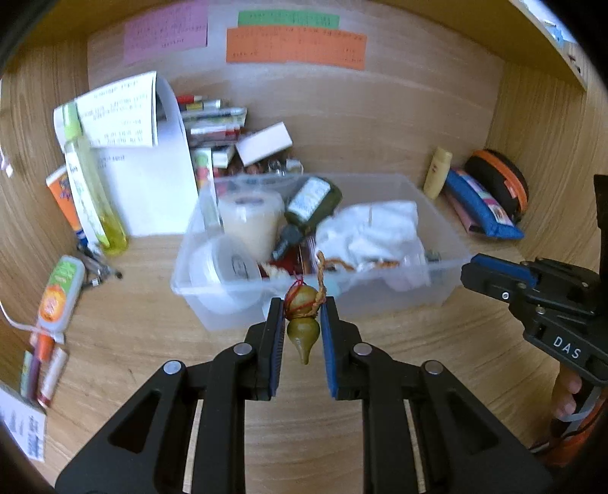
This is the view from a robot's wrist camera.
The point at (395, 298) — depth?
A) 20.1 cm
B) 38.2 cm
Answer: A)
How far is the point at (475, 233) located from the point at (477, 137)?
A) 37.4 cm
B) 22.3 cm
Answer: B)
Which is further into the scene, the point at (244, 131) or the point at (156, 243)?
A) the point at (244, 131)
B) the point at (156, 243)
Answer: A)
